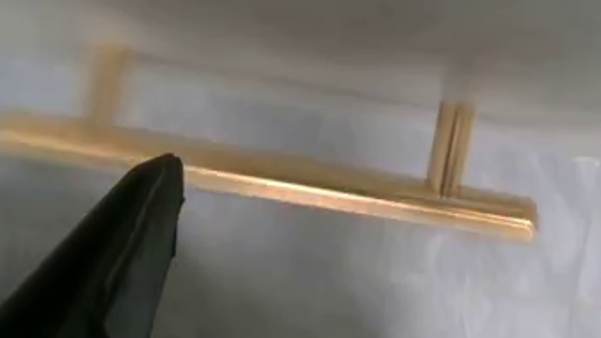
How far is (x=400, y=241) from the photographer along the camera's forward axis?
0.616 meters

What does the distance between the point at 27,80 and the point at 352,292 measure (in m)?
0.398

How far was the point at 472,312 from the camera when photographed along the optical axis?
61.4 cm

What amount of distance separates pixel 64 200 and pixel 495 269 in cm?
45.9

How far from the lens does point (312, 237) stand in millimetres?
620

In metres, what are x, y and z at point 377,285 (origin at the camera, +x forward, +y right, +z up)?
(0.620, 0.085, -0.126)

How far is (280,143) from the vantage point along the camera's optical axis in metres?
0.623

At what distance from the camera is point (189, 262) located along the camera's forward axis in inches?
24.85

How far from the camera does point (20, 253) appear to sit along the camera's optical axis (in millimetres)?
626

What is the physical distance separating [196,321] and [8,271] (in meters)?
0.196

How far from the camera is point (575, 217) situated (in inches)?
23.91

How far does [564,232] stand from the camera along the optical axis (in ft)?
1.992

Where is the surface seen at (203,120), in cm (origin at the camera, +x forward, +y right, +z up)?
(61.9, -9.8, 5.0)

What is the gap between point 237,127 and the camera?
24.34 inches

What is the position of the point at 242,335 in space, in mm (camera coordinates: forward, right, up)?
(635, -61, -181)
